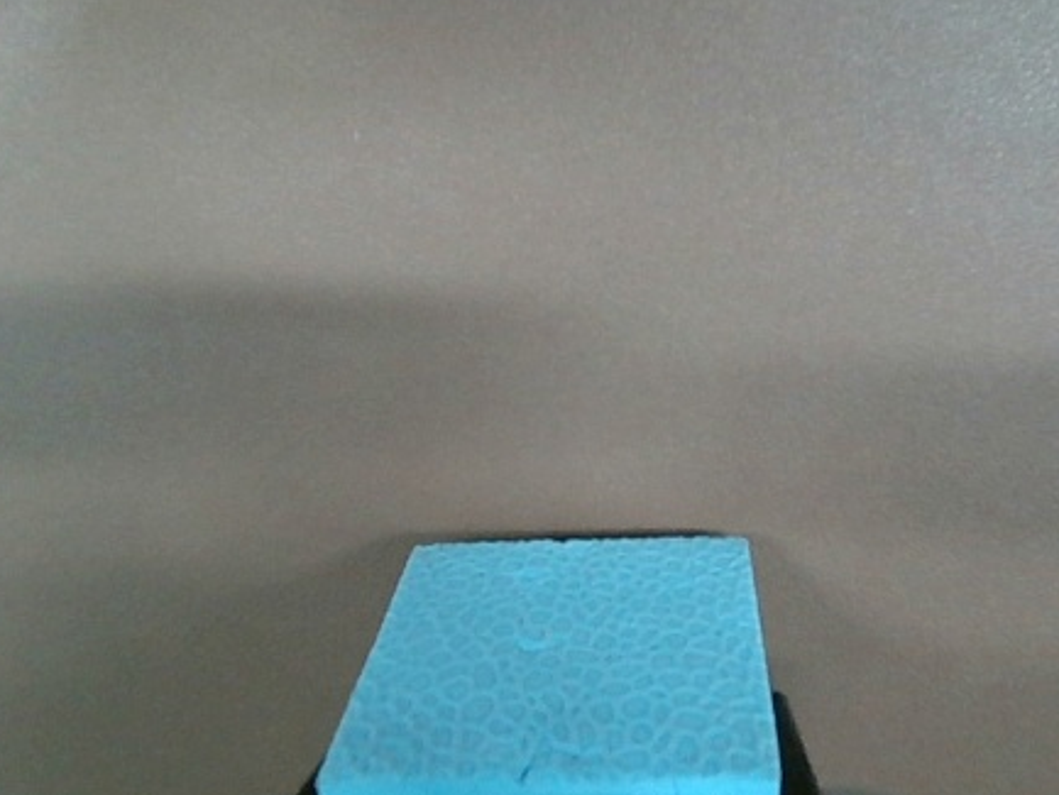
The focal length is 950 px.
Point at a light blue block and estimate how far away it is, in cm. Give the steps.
Pixel: (546, 783)
Edges: (328, 753), (776, 753)
Apparent size = 776 - 328 = 448 px
Physical size ≈ 5.6 cm
Distance = focal length × physical size / apparent size = 950 × 5.6 / 448 = 11.9 cm
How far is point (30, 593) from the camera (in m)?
0.19
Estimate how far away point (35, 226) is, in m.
0.17
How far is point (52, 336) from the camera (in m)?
0.18
